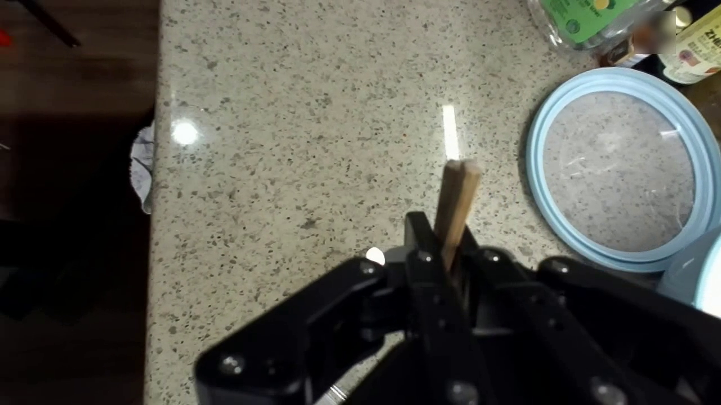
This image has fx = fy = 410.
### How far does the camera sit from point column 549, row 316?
9.4 centimeters

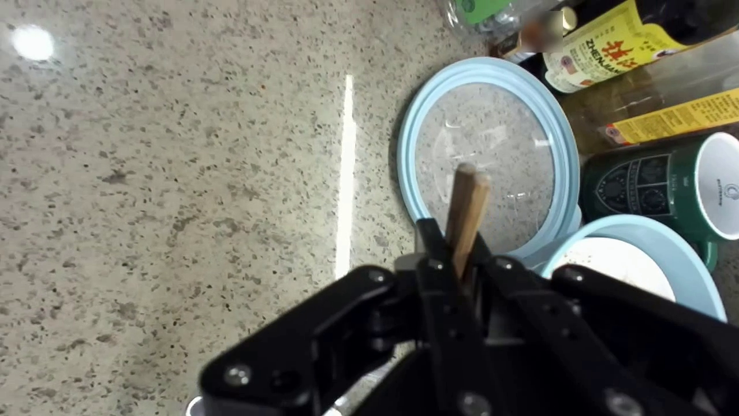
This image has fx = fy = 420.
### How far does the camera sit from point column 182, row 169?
27.8 centimeters

